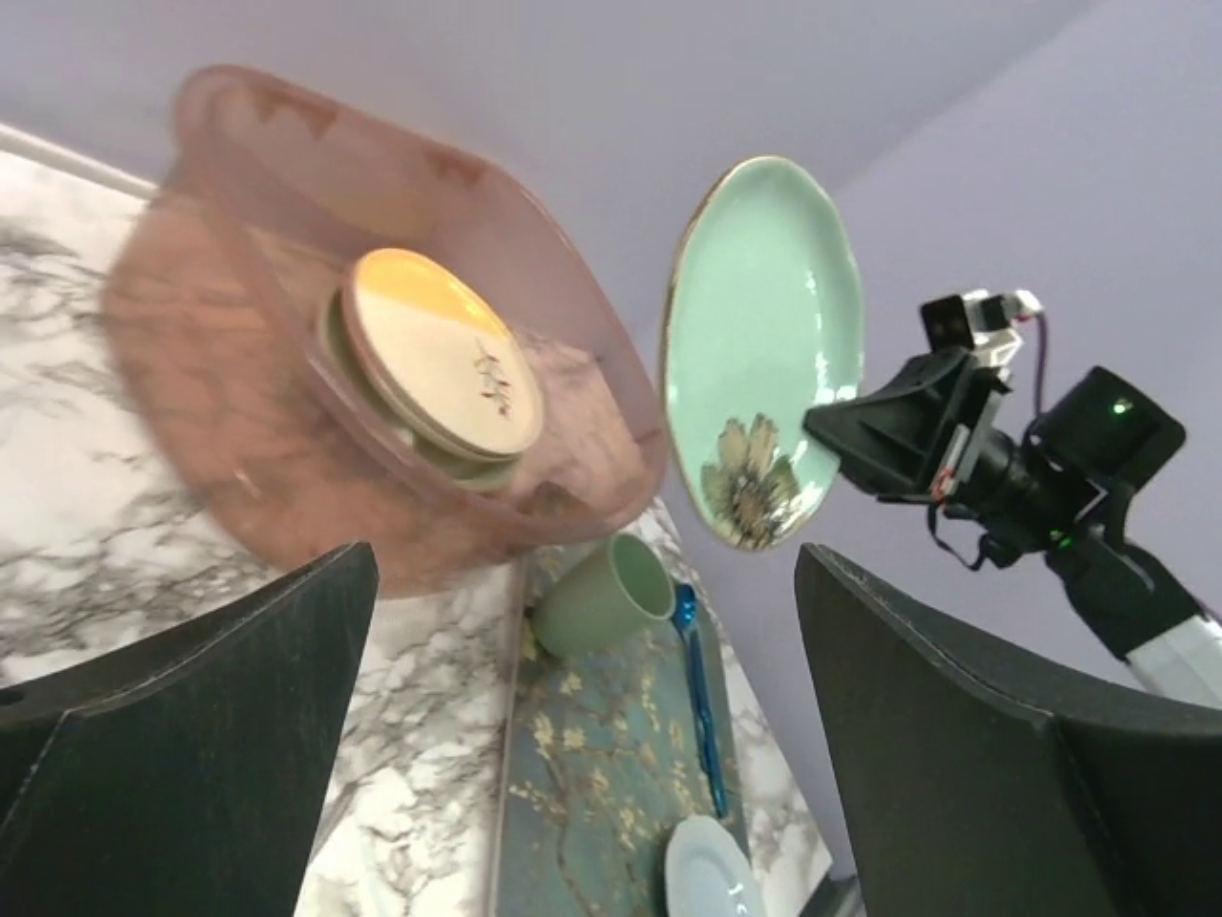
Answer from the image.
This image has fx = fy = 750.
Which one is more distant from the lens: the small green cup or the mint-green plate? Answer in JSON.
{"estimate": "small green cup"}

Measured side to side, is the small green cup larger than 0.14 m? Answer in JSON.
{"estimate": false}

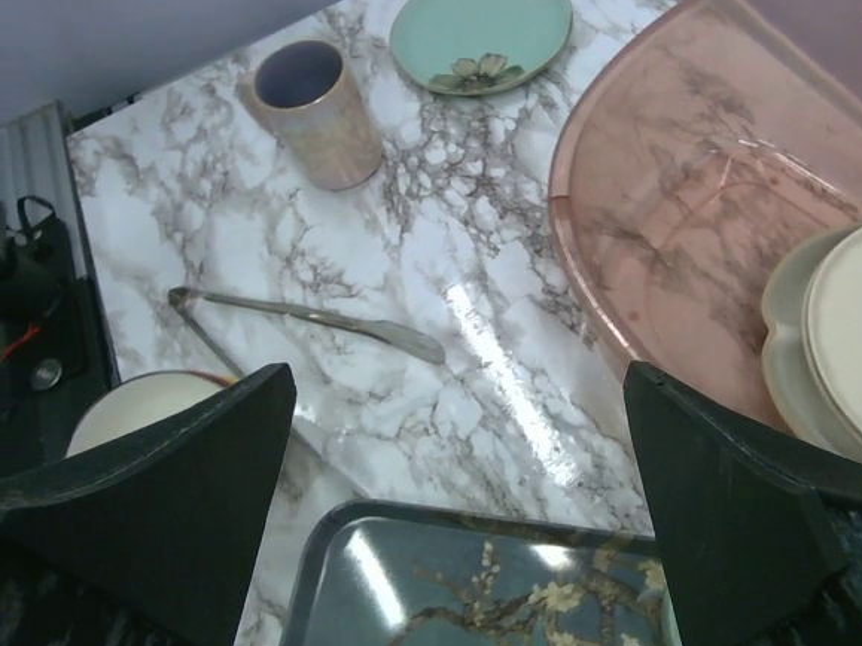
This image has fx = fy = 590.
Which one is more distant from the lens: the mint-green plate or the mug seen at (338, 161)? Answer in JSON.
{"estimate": "mint-green plate"}

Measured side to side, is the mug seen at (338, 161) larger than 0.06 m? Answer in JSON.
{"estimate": true}

